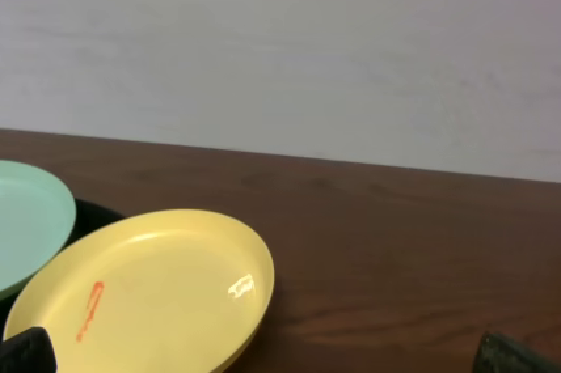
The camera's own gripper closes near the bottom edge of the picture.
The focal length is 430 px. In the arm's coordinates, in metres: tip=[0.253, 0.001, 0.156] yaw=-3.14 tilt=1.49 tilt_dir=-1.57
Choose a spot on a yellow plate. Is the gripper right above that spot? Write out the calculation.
Yellow plate: pixel (151, 305)
Going straight down, the gripper lands: below the picture
Gap right in the picture ≈ -0.074 m
Gap up in the picture ≈ 0.177 m
Picture right, in the arm's axes = (cos(yaw), sin(yaw)) = (cos(-3.14), sin(-3.14)) = (-1.000, -0.002)
Picture up, in the arm's axes = (-sin(yaw), cos(yaw)) = (0.002, -1.000)
Move = gap right · picture right + gap up · picture up = -0.074 · (-1.000, -0.002) + 0.177 · (0.002, -1.000) = (0.074, -0.177) m
Target = tip + move = (0.253, 0.001) + (0.074, -0.177) = (0.327, -0.176) m
Length of the move = √(0.074² + (-0.177)²) = 0.192 m
Lined up (within 0.02 m)? 0.192 ≥ 0.02, so no
